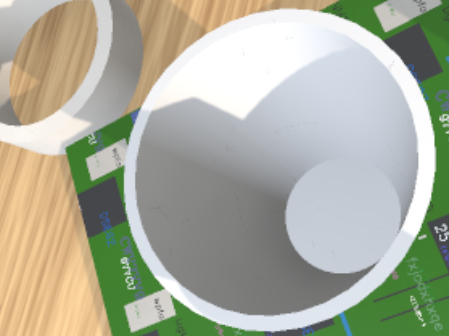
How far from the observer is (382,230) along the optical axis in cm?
16.7

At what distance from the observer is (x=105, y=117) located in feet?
0.801

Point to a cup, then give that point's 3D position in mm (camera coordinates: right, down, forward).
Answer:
[279, 169], at (19, 1, 170)

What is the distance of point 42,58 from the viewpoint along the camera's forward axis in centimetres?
28.0

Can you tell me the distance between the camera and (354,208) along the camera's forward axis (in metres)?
0.173

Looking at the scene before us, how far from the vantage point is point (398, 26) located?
0.185 meters
